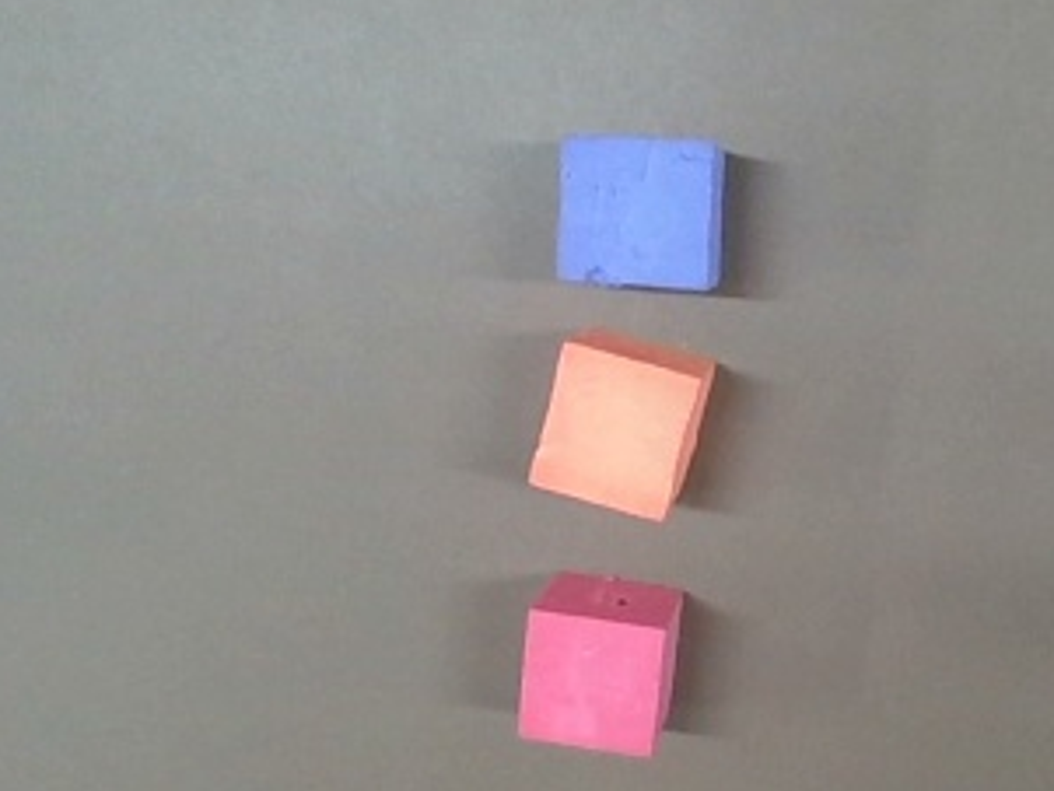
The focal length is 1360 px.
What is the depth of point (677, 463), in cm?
57.0
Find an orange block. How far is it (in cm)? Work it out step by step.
Pixel: (628, 400)
Edges: (551, 405), (693, 441)
Size in pixels = sqrt((693 - 551)^2 + (441 - 405)^2) = 146 px
Real size ≈ 6.1 cm
Distance = focal length * real size / size in pixels = 1360 * 6.1 / 146 = 56.8 cm
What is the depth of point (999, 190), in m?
0.59
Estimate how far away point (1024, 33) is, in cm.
57.7
